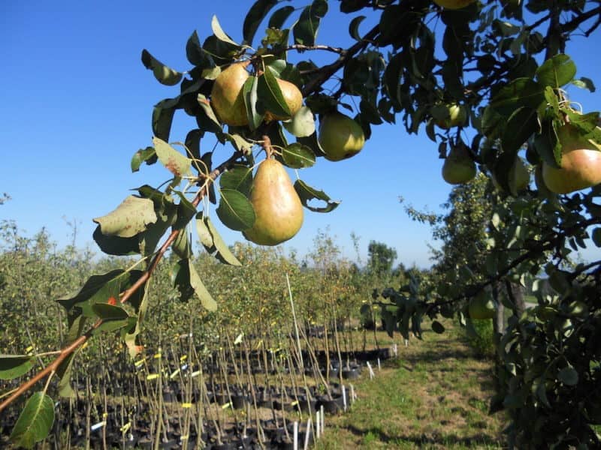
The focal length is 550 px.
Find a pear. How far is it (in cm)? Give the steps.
Location: (273, 205)
Opposite edges: (273, 159), (274, 244)
Size in the image = √((274 - 273)² + (244 - 159)²) = 85 px
Actual size ≈ 9.3 cm
Depth = focal length × actual size / size in the image = 550 × 9.3 / 85 = 60.2 cm
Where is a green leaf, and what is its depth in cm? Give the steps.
Location: (96, 291)
Opposite edges: (65, 309), (128, 273)
Size in the image = √((128 - 65)² + (309 - 273)²) = 73 px
Actual size ≈ 7.2 cm
Depth = focal length × actual size / size in the image = 550 × 7.2 / 73 = 54.2 cm
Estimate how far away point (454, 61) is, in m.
0.830
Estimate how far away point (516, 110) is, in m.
0.621
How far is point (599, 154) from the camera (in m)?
0.641
